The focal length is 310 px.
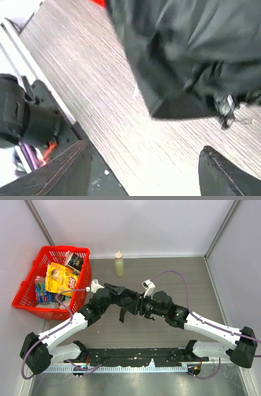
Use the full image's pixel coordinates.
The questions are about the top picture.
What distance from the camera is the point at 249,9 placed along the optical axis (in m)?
0.107

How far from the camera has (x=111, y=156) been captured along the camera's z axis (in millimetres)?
431

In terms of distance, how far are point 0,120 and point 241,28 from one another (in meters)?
0.350

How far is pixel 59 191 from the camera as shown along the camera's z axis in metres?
0.099

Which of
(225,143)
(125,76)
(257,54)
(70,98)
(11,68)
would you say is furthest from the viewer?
(11,68)

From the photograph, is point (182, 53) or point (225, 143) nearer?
point (182, 53)

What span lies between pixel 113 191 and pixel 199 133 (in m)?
0.141

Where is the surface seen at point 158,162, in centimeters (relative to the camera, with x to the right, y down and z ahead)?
(3.6, 8.0, 38.7)

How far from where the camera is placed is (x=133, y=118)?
16.82 inches

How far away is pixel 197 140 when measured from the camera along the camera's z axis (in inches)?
14.36

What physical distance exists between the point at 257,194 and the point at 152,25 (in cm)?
7.1

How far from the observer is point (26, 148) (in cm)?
53.6

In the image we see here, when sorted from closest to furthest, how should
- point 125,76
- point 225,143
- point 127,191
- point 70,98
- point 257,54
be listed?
point 257,54 < point 225,143 < point 127,191 < point 125,76 < point 70,98

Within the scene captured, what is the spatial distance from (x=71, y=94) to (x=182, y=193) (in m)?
0.248

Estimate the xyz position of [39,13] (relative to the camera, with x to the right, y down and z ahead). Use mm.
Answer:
(-177, -164, 625)

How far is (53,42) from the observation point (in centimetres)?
57.4

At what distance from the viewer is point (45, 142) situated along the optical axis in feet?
1.557

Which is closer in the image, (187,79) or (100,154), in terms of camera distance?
(187,79)

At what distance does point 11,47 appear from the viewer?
2.131ft

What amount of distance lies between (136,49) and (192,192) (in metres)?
0.271

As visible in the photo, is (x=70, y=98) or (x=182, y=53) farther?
(x=70, y=98)

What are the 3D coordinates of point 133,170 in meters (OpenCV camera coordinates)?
(0.005, 0.094, 0.405)
